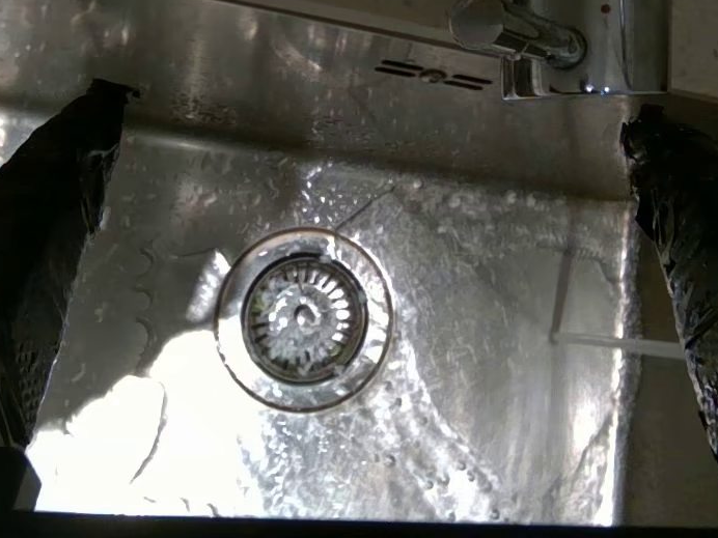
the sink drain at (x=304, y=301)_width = 0.11 m.
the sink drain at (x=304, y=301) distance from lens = 0.44 m.
